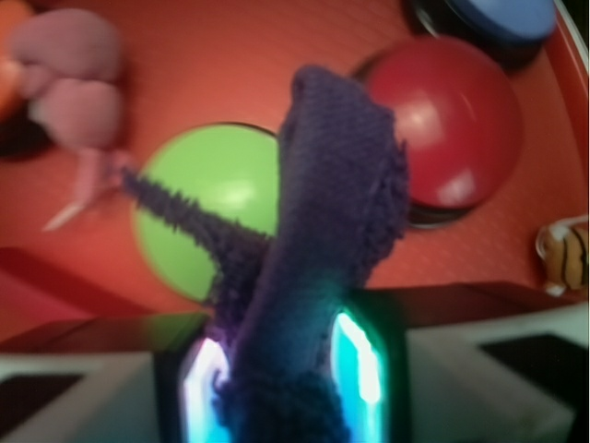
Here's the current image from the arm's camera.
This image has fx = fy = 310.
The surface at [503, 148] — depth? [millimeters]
Around 119 mm.
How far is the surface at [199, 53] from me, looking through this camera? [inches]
Maybe 6.1 in.
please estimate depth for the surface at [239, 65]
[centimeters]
I'd say 15.4 cm.
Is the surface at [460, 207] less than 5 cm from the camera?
no
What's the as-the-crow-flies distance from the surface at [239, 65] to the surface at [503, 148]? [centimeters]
They're about 12.9 cm apart.
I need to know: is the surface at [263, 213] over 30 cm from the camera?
no
